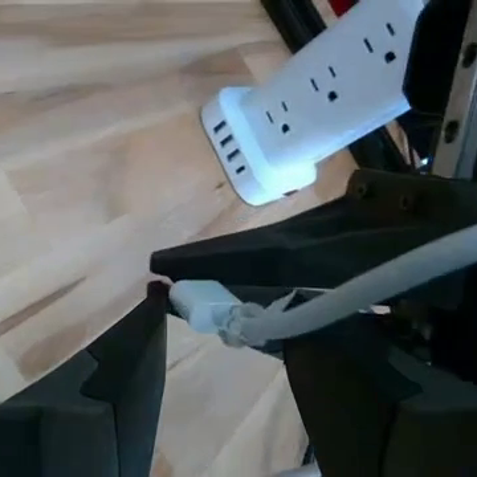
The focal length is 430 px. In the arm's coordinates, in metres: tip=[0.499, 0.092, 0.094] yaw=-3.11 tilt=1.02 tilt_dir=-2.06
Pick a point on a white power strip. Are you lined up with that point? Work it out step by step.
White power strip: pixel (313, 98)
Where the gripper would land if lowered straight down: (229, 313)
Offset right in the picture ≈ 0.106 m
Offset up in the picture ≈ 0.163 m
Picture right, in the arm's axes = (cos(yaw), sin(yaw)) = (cos(-3.11), sin(-3.11)) = (-1.000, -0.032)
Picture up, in the arm's axes = (-sin(yaw), cos(yaw)) = (0.032, -1.000)
Move = offset right * picture right + offset up * picture up = 0.106 * (-1.000, -0.032) + 0.163 * (0.032, -1.000) = (-0.101, -0.166) m
Target = tip + move = (0.499, 0.092) + (-0.101, -0.166) = (0.398, -0.074) m
Distance to move = sqrt((-0.101)^2 + (-0.166)^2) = 0.194 m
Lined up (within 0.02 m)? 0.194 >= 0.02, so no
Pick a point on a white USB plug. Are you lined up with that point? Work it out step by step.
White USB plug: pixel (203, 308)
Where the gripper would land if lowered straight down: (229, 313)
Offset right in the picture ≈ -0.011 m
Offset up in the picture ≈ -0.002 m
Picture right, in the arm's axes = (cos(yaw), sin(yaw)) = (cos(-3.11), sin(-3.11)) = (-1.000, -0.032)
Picture up, in the arm's axes = (-sin(yaw), cos(yaw)) = (0.032, -1.000)
Move = offset right * picture right + offset up * picture up = -0.011 * (-1.000, -0.032) + (-0.002) * (0.032, -1.000) = (0.011, 0.002) m
Target = tip + move = (0.499, 0.092) + (0.011, 0.002) = (0.510, 0.094) m
Distance to move = sqrt(0.011^2 + 0.002^2) = 0.011 m
Lined up (within 0.02 m)? 0.011 < 0.02, so yes
